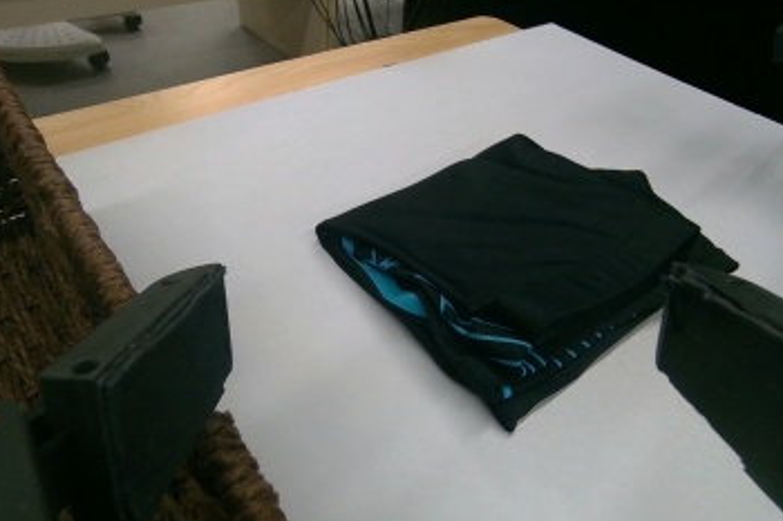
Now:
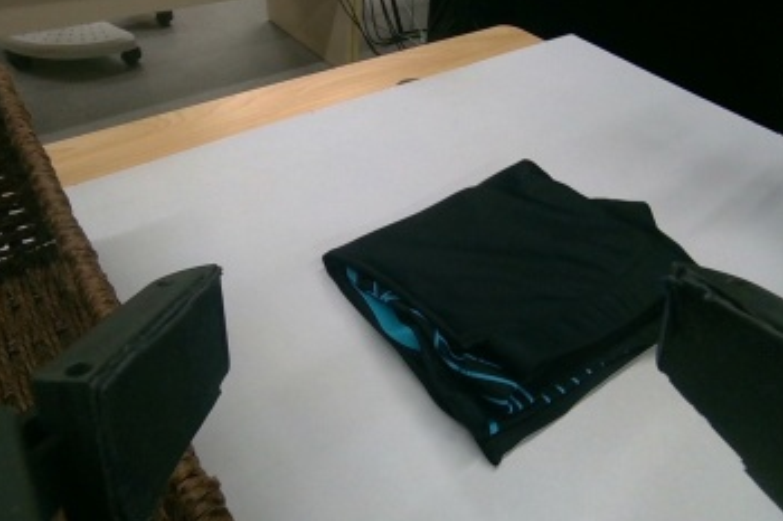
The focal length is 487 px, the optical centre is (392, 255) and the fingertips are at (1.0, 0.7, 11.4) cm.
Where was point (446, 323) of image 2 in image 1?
[452, 286]
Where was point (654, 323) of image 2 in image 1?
[659, 290]
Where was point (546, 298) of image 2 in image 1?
[552, 262]
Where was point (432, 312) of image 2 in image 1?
[436, 276]
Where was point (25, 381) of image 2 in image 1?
out of view
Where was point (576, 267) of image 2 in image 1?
[579, 232]
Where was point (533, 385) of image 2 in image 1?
[544, 348]
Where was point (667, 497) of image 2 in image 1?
[688, 457]
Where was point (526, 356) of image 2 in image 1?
[538, 316]
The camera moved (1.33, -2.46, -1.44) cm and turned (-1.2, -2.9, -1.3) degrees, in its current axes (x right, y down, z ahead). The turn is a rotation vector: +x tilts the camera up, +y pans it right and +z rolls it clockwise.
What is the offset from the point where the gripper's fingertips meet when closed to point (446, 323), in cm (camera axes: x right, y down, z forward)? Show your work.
In image 1: (452, 286)
Lens distortion: small
With the camera's turn undone = (452, 286) rotated by (1.2, 2.9, 1.3) degrees = (477, 278)
Disparity in y = 278 - 323 = -45 px
Pixels from centre = 278 - 255 = 23 px
Depth = (focal length · move down - pixels from centre · move ahead) / disparity = (487 · (-2.46) - 23 · (-1.44)) / (-45) = (-1198.02 - (-33.12)) / (-45) = -1164.9 / (-45) = 25.9 cm
Right of the camera = (x - centre x) · depth / focal length = (446 - 392) · 25.9 / 487 = 2.9 cm
Down from the camera = (y - centre y) · depth / focal length = (323 - 255) · 25.9 / 487 = 3.6 cm
From the fingertips = (right, down, depth) - fingertips = (2.9, 3.6, 25.9) - (1.0, 0.7, 11.4) = (1.9, 2.9, 14.5) cm
Would closing now pinch that exact spot? no
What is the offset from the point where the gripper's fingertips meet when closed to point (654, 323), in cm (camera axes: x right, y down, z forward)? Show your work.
In image 1: (659, 290)
Lens distortion: small
With the camera's turn undone = (659, 290) rotated by (1.2, 2.9, 1.3) degrees = (691, 287)
Disparity in x = 691 - 654 = 37 px
Pixels from centre = 691 - 392 = 299 px
Depth = (focal length · move right - pixels from centre · move ahead) / disparity = (487 · 1.33 - 299 · (-1.44)) / 37 = (647.71 - (-430.56)) / 37 = 1078.27 / 37 = 29.1 cm
Right of the camera = (x - centre x) · depth / focal length = (654 - 392) · 29.1 / 487 = 15.7 cm
Down from the camera = (y - centre y) · depth / focal length = (323 - 255) · 29.1 / 487 = 4.1 cm
From the fingertips = (right, down, depth) - fingertips = (15.7, 4.1, 29.1) - (1.0, 0.7, 11.4) = (14.7, 3.4, 17.7) cm
Would closing now pinch that exact spot? no
